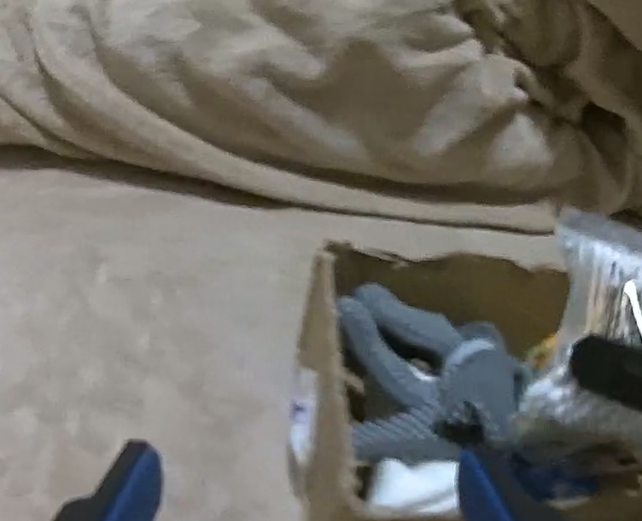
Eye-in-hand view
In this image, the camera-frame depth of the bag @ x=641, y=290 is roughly 6.4 inches.
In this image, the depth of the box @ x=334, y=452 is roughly 6.5 inches.
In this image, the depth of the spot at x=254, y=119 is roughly 13.9 inches.
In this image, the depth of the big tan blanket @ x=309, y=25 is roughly 12.7 inches.
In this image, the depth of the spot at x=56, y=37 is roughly 13.2 inches.
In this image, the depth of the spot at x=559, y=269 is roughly 9.9 inches.
